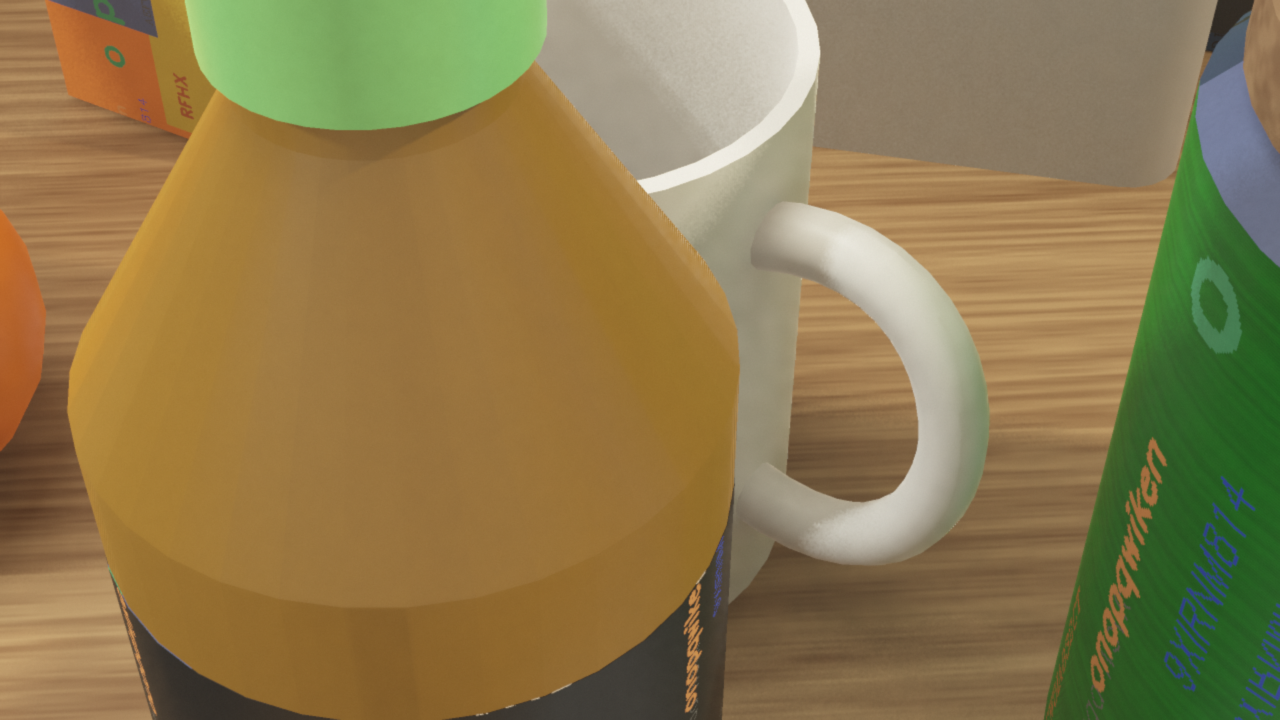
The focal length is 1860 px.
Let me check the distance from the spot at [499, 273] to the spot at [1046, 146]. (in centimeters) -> The straight-line distance between the spot at [499, 273] and the spot at [1046, 146] is 25.6 cm.
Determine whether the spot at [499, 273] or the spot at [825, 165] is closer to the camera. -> The nearer to the camera, of the spot at [499, 273] and the spot at [825, 165], is the spot at [499, 273].
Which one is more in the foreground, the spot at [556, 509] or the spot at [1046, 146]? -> Between the spot at [556, 509] and the spot at [1046, 146], the lens is nearest to the spot at [556, 509].
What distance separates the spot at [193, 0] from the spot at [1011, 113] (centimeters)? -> From the spot at [193, 0] to the spot at [1011, 113] it is 26.6 cm.
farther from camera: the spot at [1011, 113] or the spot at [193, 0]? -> In this photo, of the spot at [1011, 113] and the spot at [193, 0], the more distant one is the spot at [1011, 113].
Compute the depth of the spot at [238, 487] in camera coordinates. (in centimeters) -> The estimated depth of the spot at [238, 487] from the camera is 16.0 cm.
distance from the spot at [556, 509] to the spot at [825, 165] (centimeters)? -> Between the spot at [556, 509] and the spot at [825, 165], the distance is 24.7 cm.
